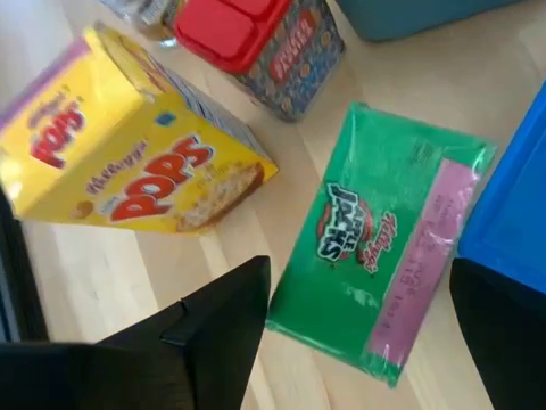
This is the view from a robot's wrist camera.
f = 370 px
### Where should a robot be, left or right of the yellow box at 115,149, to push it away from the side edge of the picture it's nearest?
left

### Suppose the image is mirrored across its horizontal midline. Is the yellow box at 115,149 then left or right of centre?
left

